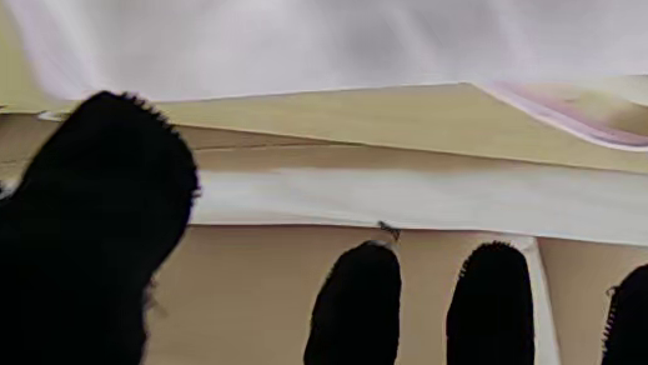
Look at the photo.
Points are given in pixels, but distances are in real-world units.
point (411, 159) distance from point (527, 246):
13.0 cm
real distance point (326, 146) to point (488, 191):
16.0 cm
deeper object, point (326, 146) vs point (527, 246):
Point (326, 146)
